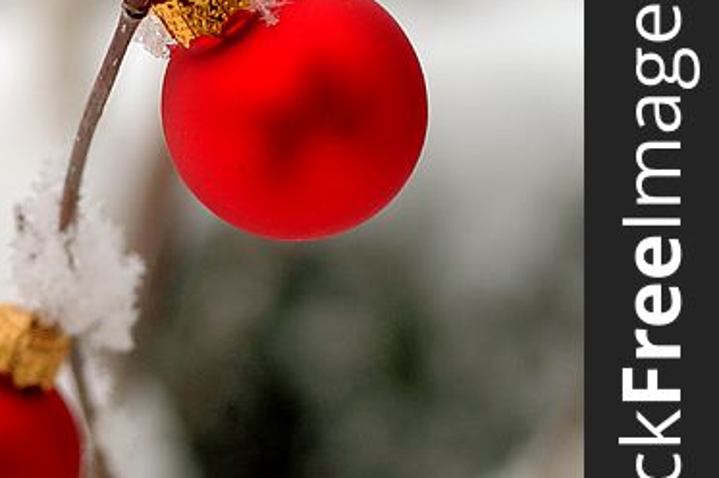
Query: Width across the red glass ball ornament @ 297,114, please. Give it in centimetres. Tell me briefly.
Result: 2.8 centimetres wide.
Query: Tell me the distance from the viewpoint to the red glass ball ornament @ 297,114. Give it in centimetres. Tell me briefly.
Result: 22.5 centimetres or so.
